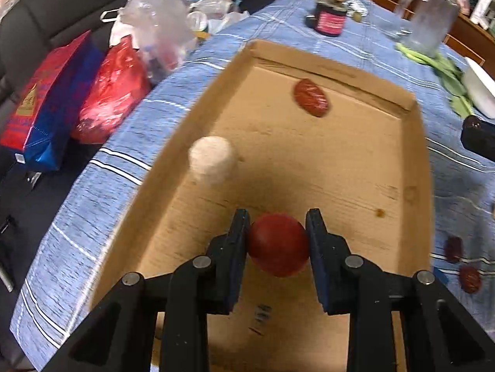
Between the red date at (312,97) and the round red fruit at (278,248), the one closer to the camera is the round red fruit.
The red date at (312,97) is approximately 2.9 centimetres in width.
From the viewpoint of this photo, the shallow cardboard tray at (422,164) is 19.8 centimetres away.
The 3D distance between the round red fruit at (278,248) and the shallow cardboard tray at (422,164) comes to 17.4 centimetres.
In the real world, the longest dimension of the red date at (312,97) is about 4.4 centimetres.
